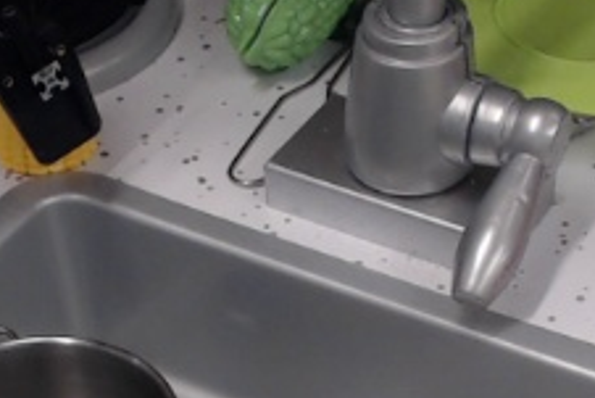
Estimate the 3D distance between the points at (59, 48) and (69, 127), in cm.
3.6
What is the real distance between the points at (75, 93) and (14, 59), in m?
0.034
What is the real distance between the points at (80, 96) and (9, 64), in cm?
3.6
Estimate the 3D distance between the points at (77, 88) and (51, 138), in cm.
2.0
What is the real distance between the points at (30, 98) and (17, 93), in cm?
0.5
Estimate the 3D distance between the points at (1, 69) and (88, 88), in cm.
3.4
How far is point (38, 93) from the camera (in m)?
0.544
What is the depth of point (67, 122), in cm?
55.6
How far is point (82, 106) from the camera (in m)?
0.556
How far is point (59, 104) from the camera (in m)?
0.550
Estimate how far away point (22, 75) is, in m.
0.526
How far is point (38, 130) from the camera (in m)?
0.544
